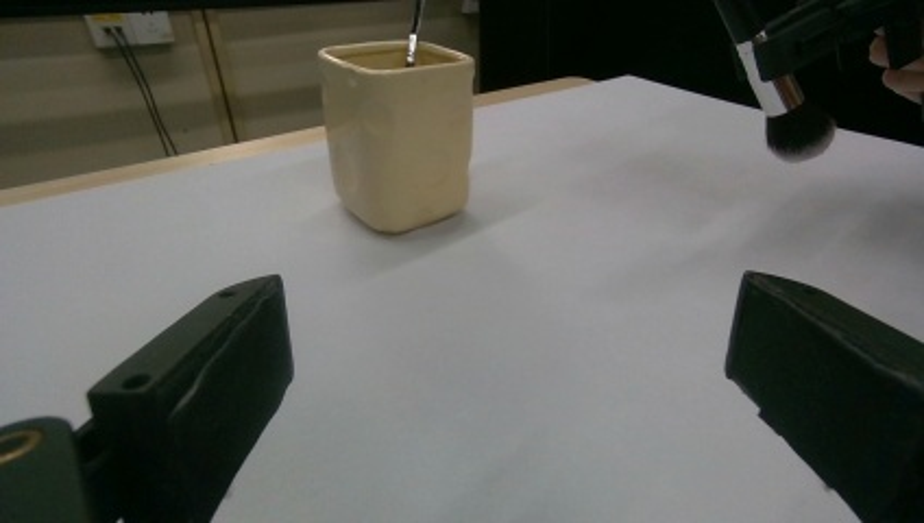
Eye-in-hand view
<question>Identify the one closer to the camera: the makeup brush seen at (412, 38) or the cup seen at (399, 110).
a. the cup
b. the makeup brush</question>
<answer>a</answer>
